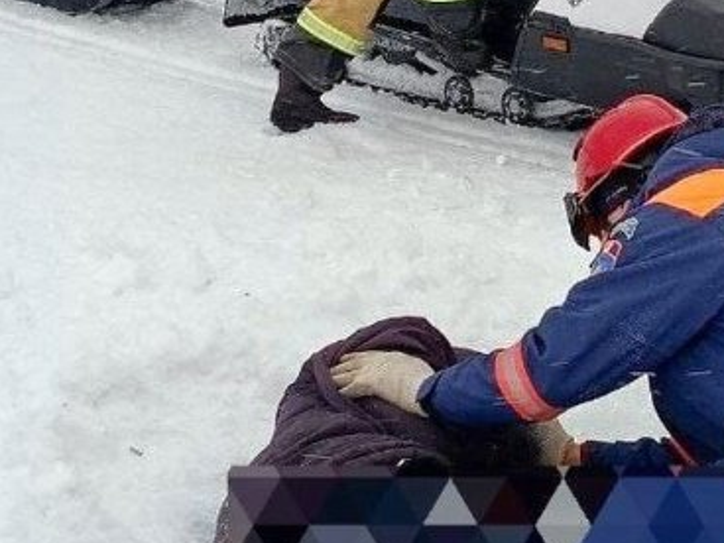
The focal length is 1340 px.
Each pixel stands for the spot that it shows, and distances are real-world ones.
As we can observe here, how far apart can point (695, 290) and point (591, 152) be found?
15.5 inches

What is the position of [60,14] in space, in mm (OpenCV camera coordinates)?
(-1233, -1055, 5608)

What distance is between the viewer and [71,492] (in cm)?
278

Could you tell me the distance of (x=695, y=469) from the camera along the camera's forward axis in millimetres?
2139

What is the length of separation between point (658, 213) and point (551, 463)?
677 mm

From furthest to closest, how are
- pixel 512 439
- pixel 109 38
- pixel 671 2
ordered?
1. pixel 109 38
2. pixel 671 2
3. pixel 512 439

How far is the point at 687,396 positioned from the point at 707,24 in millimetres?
1946

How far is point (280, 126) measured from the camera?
457 cm

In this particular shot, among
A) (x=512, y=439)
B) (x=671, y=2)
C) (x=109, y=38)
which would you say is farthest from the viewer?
(x=109, y=38)

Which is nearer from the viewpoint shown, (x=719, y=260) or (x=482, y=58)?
(x=719, y=260)

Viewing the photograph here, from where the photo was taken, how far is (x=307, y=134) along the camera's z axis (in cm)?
454

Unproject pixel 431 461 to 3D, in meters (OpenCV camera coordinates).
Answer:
(0.12, 0.31, 2.23)

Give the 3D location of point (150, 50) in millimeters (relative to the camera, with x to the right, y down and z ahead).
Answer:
(-819, -862, 5288)

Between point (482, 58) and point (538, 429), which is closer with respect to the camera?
point (538, 429)

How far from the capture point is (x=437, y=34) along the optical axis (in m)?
4.50

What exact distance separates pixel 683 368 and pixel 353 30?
8.19ft

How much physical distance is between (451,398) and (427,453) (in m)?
0.19

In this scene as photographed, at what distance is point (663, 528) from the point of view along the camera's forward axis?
207 cm

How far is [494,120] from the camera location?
469cm

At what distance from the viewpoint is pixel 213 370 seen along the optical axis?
3211 mm

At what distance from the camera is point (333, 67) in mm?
4497

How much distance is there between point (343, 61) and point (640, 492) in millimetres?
2667

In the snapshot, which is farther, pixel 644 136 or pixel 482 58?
pixel 482 58
